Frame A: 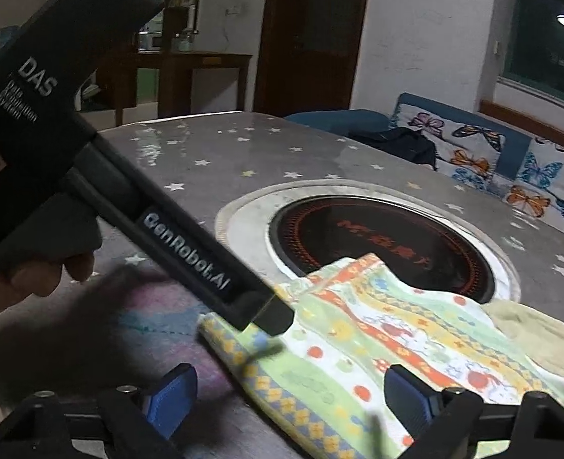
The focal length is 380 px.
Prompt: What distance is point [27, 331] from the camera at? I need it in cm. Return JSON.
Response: {"answer_cm": 21.0}

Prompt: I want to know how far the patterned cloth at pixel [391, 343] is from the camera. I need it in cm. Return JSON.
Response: {"answer_cm": 21.0}

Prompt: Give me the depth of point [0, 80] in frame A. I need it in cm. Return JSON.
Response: {"answer_cm": 9.2}

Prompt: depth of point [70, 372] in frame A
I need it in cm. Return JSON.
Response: {"answer_cm": 18.7}

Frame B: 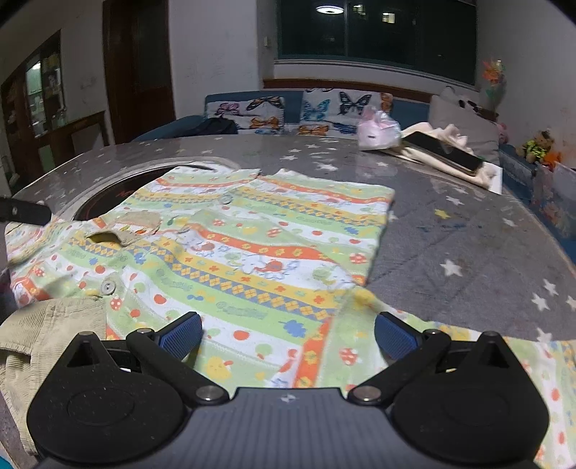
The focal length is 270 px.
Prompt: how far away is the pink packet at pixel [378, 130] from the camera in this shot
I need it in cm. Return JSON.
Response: {"answer_cm": 44.5}

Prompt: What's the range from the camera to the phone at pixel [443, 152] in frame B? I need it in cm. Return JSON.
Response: {"answer_cm": 42.2}

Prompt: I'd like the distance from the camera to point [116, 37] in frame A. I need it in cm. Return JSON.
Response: {"answer_cm": 10.9}

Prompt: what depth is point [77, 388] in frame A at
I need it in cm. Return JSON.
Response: {"answer_cm": 17.7}

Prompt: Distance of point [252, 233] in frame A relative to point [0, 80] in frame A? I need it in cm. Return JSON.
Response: {"answer_cm": 28.3}

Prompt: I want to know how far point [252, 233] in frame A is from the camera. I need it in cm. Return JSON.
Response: {"answer_cm": 36.1}

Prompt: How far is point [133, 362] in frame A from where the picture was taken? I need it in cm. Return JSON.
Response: {"answer_cm": 20.1}

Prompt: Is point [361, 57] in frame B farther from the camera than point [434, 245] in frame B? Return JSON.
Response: {"answer": true}

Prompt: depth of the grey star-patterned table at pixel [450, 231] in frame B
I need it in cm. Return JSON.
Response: {"answer_cm": 24.9}

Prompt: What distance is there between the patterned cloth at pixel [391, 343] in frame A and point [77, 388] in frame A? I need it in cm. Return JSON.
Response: {"answer_cm": 18.8}

